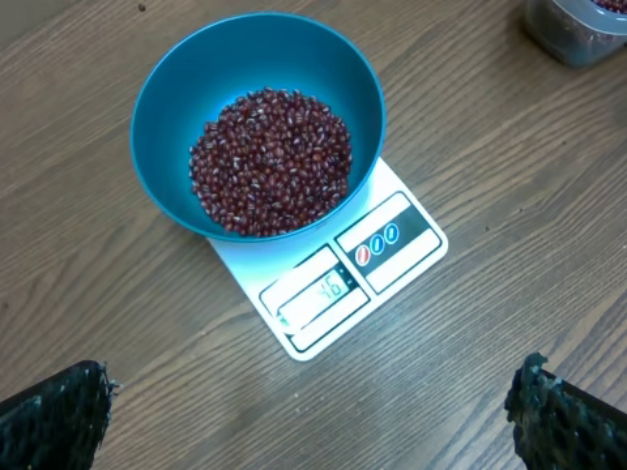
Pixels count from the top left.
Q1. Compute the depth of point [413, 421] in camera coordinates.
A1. I'd estimate 31.3 centimeters.

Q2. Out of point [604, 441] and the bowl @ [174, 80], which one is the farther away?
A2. I'd go with the bowl @ [174, 80].

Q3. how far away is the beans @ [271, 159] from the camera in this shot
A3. 31.6 centimeters, roughly.

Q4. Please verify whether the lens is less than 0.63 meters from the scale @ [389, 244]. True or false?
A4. True.

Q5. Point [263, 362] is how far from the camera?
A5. The depth is 33.2 centimeters.

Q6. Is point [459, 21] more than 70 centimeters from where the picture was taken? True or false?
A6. False.

